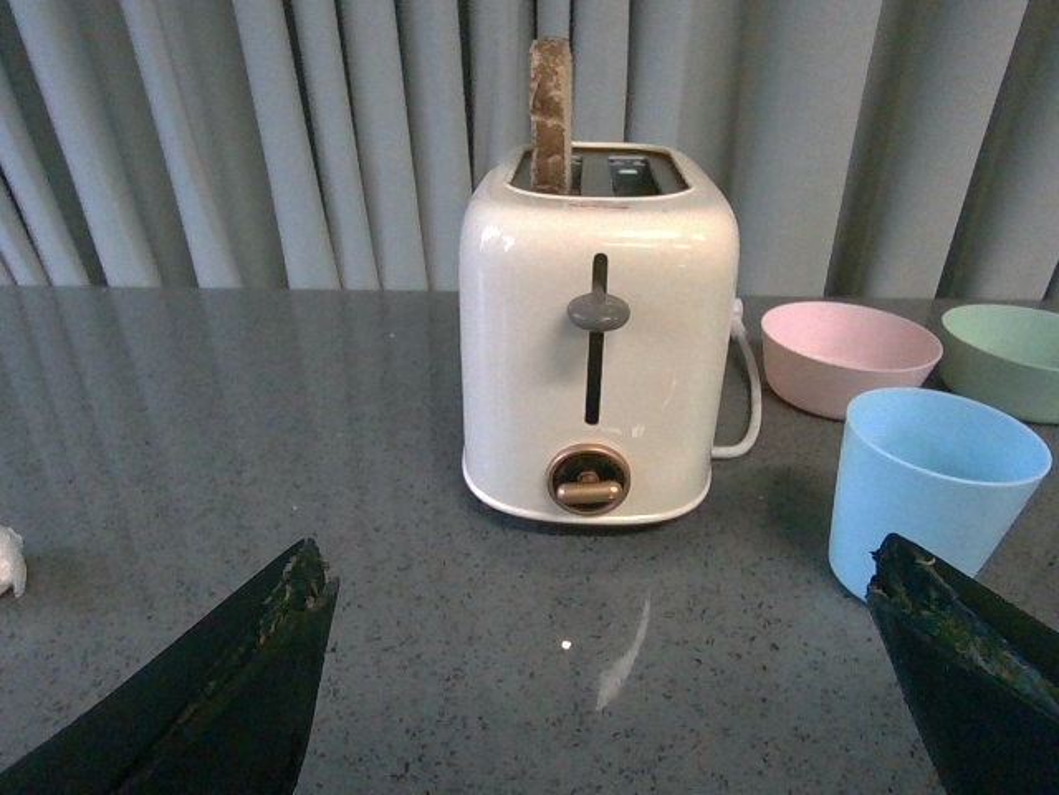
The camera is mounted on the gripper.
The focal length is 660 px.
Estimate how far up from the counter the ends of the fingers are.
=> roughly 15.2 cm
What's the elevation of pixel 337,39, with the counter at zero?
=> roughly 21.9 cm
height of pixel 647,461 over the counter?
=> roughly 5.9 cm
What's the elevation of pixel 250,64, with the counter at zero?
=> roughly 20.1 cm
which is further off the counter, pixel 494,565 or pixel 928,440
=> pixel 928,440
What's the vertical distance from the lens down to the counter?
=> roughly 22.0 cm
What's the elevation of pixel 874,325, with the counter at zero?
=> roughly 3.3 cm
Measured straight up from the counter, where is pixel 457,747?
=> roughly 0.0 cm
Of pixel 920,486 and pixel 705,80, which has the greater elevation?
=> pixel 705,80
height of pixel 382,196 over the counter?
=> roughly 9.1 cm
